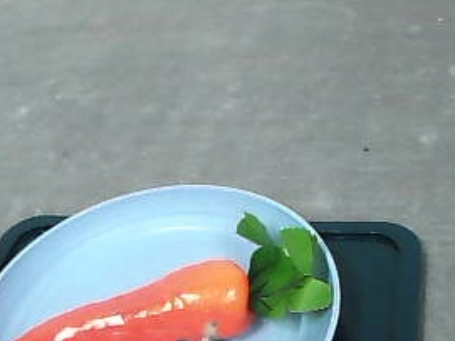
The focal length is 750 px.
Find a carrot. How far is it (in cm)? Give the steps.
Position in the image: (125, 320)
Opposite edges: (22, 335), (248, 293)
Size in pixels = sqrt((248 - 22)^2 + (335 - 293)^2) = 230 px
Real size: about 12.0 cm
Distance = focal length * real size / size in pixels = 750 * 12.0 / 230 = 39.1 cm
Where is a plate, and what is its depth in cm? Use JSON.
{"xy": [67, 257], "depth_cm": 45.4}
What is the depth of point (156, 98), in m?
0.612
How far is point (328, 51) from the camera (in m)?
0.613
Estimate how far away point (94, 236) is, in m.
0.461
